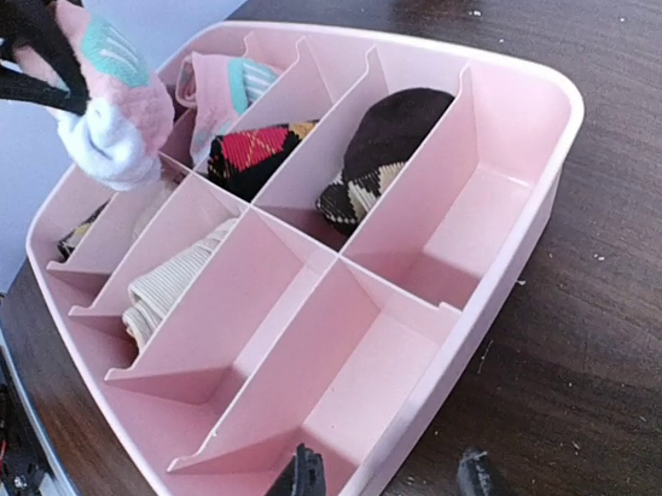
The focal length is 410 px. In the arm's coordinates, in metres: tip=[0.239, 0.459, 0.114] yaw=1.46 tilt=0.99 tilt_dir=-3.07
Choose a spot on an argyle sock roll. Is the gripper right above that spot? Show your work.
Argyle sock roll: pixel (395, 126)
Spot straight below the gripper: (446, 467)
Gap right in the image ≈ -0.002 m
Gap up in the image ≈ 0.156 m
Image right, in the arm's axes = (cos(yaw), sin(yaw)) = (cos(1.46), sin(1.46)) = (0.111, 0.994)
Image up, in the arm's axes = (-sin(yaw), cos(yaw)) = (-0.994, 0.111)
Move = gap right * image right + gap up * image up = -0.002 * (0.111, 0.994) + 0.156 * (-0.994, 0.111) = (-0.155, 0.015) m
New position = tip + move = (0.239, 0.459) + (-0.155, 0.015) = (0.084, 0.474) m
Length of the move = sqrt((-0.155)^2 + 0.015^2) = 0.156 m
Lined up (within 0.02 m)? 0.156 >= 0.02, so no
